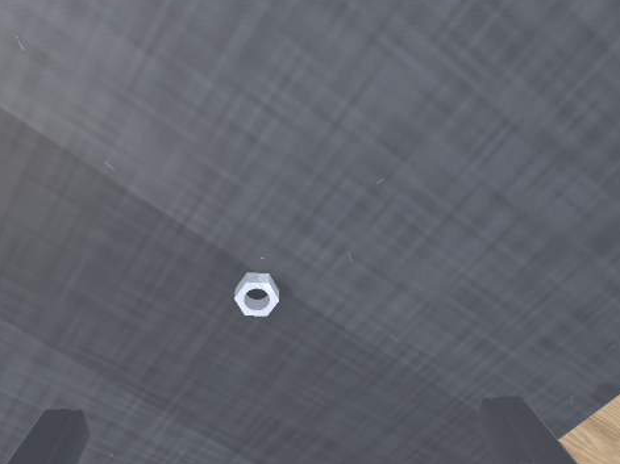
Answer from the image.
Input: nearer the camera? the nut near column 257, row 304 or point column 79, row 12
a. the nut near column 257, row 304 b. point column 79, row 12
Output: b.
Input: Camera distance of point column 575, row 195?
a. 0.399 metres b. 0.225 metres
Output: b.
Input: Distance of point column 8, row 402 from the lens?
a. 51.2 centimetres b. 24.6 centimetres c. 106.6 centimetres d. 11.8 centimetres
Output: b.
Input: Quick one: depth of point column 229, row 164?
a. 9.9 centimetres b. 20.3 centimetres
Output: b.
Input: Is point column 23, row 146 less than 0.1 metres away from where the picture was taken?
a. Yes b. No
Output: b.
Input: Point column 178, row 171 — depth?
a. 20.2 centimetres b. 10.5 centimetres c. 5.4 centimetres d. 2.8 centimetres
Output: a.
